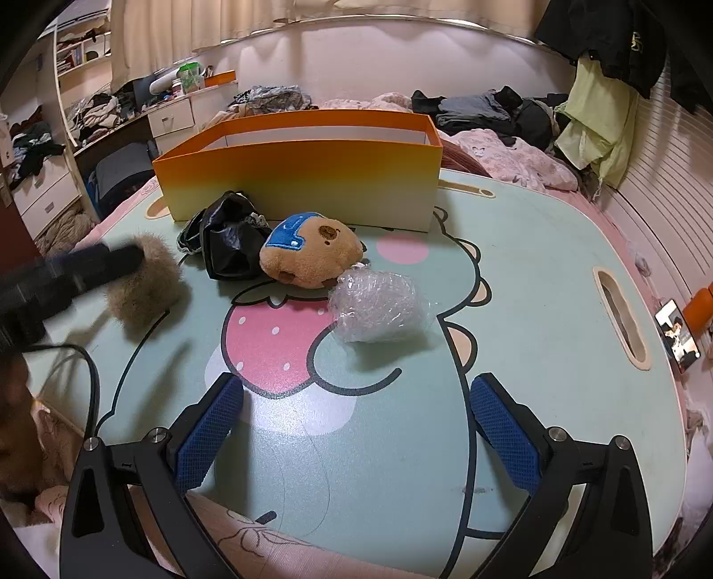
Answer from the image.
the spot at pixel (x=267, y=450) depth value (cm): 10
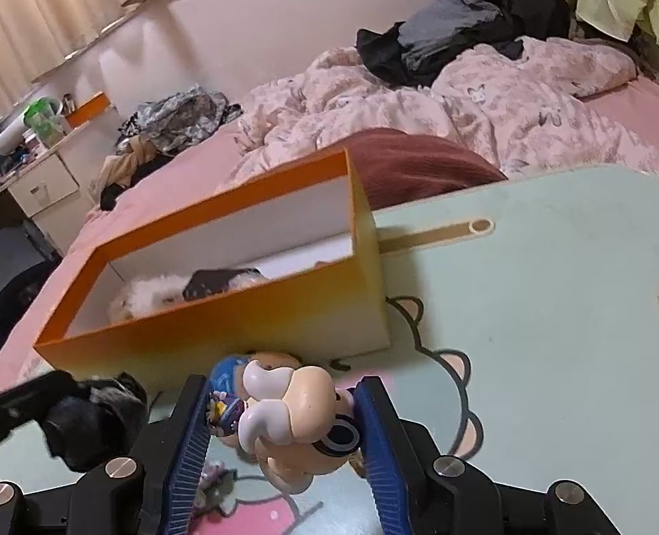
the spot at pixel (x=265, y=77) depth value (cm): 137
